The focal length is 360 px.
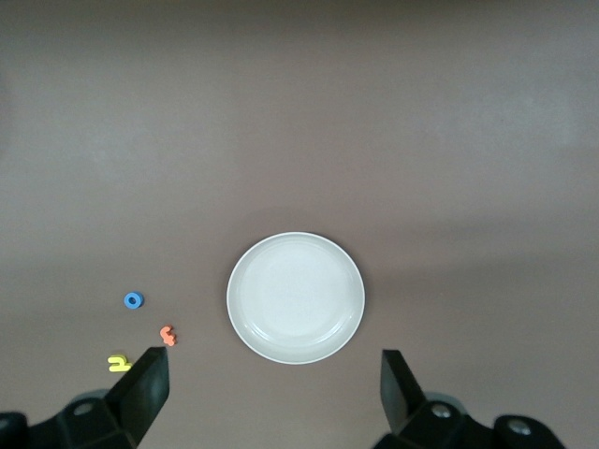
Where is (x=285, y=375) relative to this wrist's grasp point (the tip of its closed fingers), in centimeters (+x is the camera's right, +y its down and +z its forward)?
(-1.4, 17.3, 39.9)

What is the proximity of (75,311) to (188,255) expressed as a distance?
0.20 metres

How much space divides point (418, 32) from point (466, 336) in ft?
1.47

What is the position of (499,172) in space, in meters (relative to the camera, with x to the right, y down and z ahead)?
(0.283, -0.077, 0.516)

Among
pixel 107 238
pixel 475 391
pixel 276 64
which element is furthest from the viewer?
pixel 475 391

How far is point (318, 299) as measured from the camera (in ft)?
1.78

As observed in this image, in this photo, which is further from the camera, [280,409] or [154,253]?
[280,409]

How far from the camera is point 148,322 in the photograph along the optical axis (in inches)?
21.63

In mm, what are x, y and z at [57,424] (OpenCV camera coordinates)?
(-69, 56, 101)

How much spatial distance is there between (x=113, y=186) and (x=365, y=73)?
39.0 cm

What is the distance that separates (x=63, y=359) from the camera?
0.56m

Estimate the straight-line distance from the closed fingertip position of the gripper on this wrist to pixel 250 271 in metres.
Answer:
0.38

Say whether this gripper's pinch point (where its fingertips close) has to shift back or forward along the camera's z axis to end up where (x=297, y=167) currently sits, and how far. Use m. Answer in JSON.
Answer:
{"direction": "forward", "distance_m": 0.351}

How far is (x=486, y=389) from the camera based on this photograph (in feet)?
1.85

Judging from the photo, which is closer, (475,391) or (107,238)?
(107,238)

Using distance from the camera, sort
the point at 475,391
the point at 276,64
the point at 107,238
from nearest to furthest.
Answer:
the point at 276,64, the point at 107,238, the point at 475,391

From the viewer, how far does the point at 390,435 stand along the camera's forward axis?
8.9 cm

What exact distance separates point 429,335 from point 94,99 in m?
0.59

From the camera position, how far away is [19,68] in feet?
1.62

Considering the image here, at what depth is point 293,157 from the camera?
51.2 centimetres

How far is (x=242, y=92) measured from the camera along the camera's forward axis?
0.50m

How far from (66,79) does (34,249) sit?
0.25m

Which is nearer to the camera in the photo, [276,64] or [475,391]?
[276,64]

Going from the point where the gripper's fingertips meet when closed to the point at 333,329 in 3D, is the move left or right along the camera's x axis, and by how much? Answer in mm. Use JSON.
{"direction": "right", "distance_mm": 59}

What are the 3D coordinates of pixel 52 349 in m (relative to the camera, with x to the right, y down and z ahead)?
(-0.385, 0.191, 0.554)

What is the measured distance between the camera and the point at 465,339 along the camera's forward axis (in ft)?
1.81

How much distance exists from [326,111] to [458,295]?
333 mm
